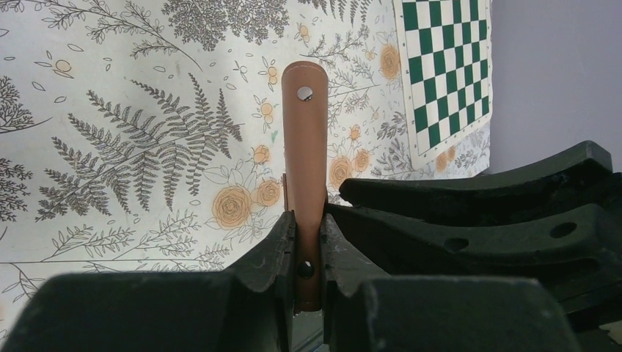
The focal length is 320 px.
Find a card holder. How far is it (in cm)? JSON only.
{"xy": [304, 132], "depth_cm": 13.2}
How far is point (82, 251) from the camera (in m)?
0.217
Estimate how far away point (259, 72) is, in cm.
29.4
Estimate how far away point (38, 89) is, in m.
0.193
